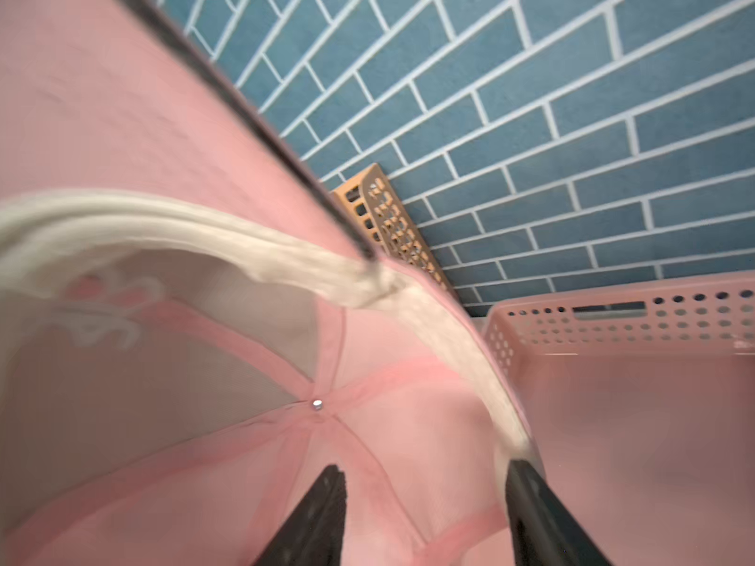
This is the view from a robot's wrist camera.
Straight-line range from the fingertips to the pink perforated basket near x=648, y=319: 13 inches.
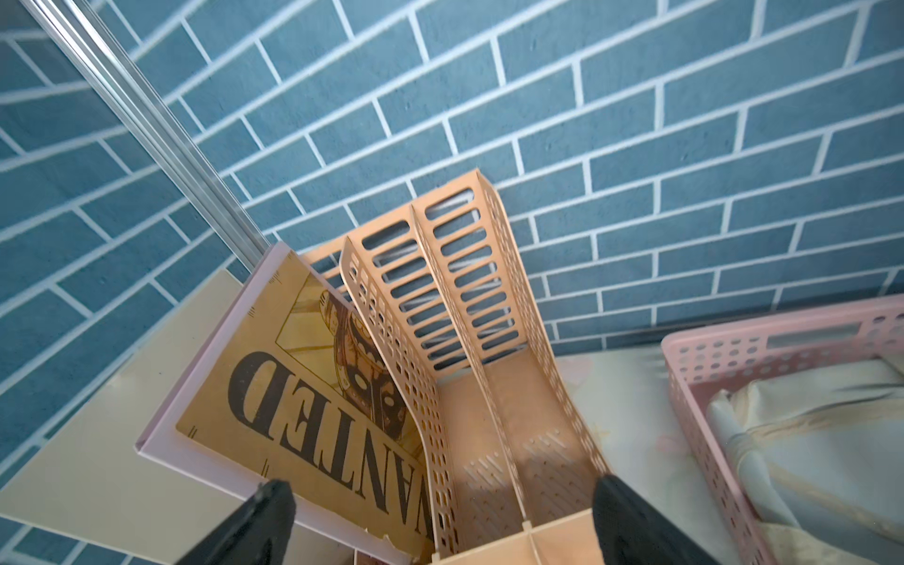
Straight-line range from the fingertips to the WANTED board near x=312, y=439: 7 inches.
